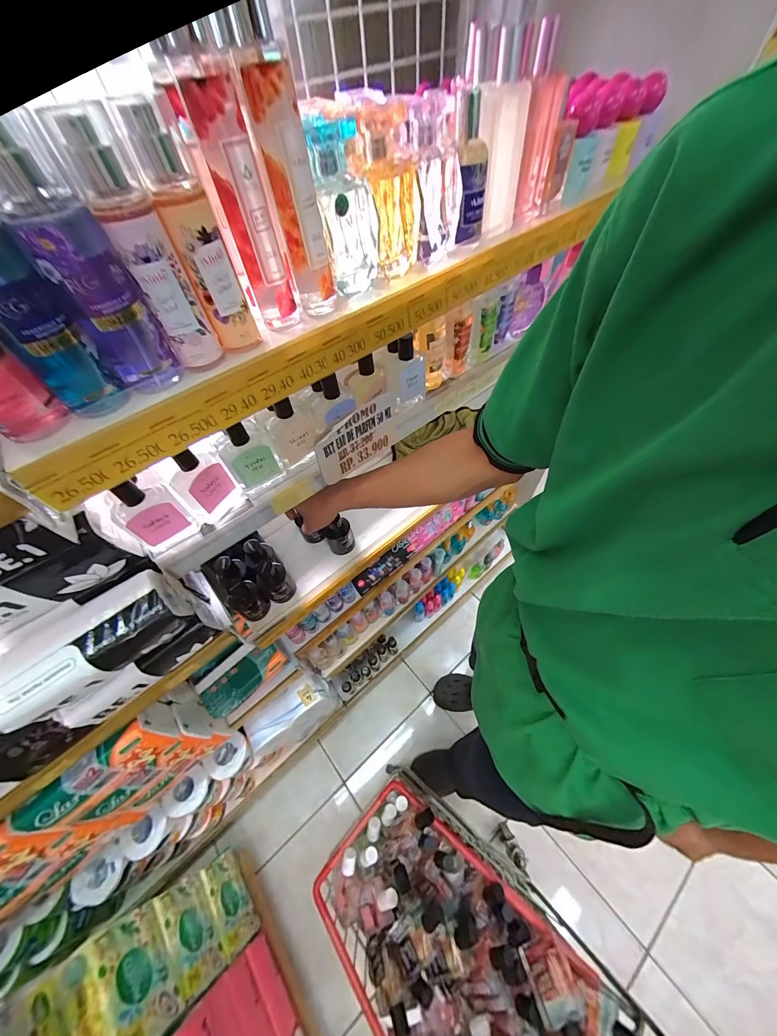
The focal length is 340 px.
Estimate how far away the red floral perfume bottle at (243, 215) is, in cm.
27.5
